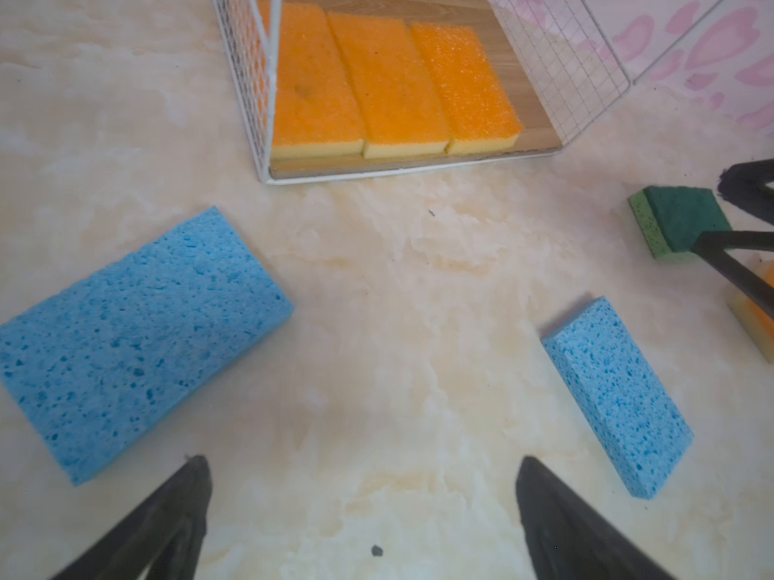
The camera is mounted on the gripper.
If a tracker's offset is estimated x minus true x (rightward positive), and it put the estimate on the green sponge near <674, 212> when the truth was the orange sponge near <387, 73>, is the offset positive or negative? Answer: Positive.
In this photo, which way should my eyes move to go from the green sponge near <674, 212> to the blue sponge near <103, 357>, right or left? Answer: Left.
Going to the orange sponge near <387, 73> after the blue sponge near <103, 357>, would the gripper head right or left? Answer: Right.
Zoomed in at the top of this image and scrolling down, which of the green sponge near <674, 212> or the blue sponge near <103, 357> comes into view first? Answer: The green sponge.
